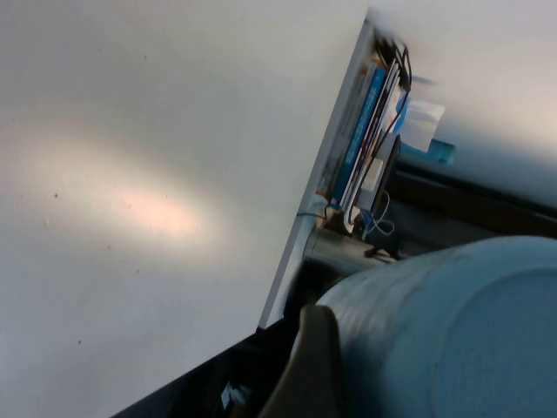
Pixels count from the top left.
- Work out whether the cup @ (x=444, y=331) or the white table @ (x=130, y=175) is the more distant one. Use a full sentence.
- Of the cup @ (x=444, y=331) and the white table @ (x=130, y=175), the one with the larger depth is the white table.
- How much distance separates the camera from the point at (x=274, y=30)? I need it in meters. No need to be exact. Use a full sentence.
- In this image, the depth of the point at (x=274, y=30) is roughly 0.42 meters.
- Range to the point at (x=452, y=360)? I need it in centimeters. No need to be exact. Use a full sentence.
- The range from the camera to the point at (x=452, y=360) is 10 centimeters.
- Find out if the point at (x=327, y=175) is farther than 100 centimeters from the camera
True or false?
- False
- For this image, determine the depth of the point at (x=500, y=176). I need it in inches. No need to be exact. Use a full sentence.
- In this image, the depth of the point at (x=500, y=176) is roughly 41 inches.
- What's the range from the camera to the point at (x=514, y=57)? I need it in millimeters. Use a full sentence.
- From the viewpoint of this photo, the point at (x=514, y=57) is 583 millimeters away.
